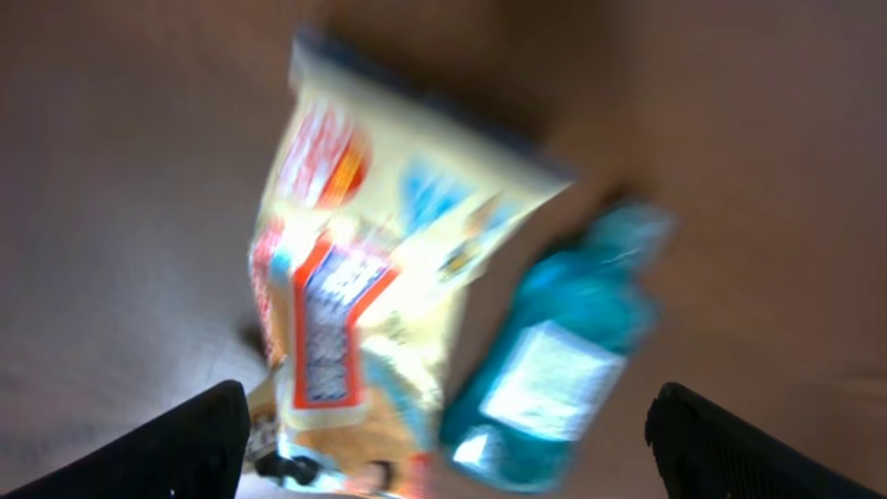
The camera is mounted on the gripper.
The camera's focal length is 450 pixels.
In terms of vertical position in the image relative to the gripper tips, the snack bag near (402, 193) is further up.
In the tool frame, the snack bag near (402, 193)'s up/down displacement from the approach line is 0.009 m up.
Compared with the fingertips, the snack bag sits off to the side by 0.018 m left.
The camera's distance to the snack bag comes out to 0.192 m.
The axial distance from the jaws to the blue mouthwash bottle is 0.113 m.
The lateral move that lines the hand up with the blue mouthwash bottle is 0.043 m right.
